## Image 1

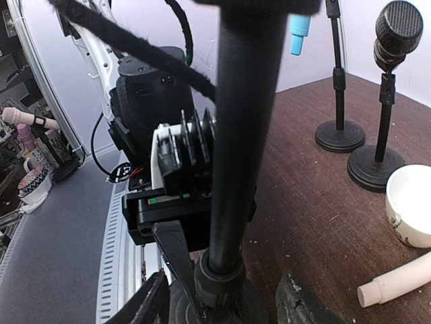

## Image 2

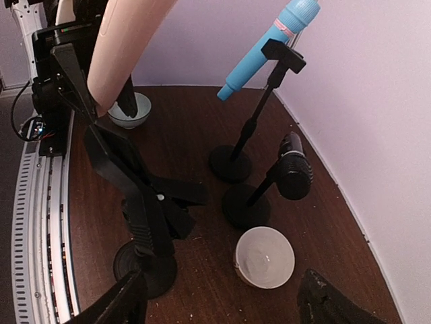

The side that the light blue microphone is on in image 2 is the right.
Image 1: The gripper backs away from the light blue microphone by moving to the left.
